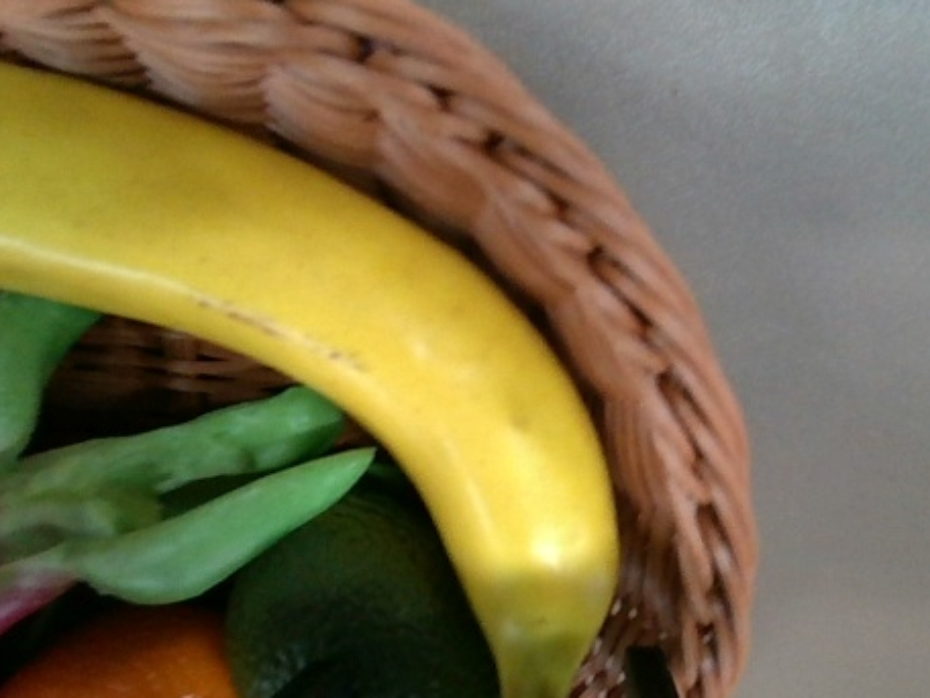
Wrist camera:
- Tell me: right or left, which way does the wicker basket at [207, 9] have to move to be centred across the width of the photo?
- Right.
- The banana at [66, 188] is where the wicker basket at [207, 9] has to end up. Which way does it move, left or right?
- Left.
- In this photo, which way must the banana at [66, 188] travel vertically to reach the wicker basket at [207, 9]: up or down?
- Up.
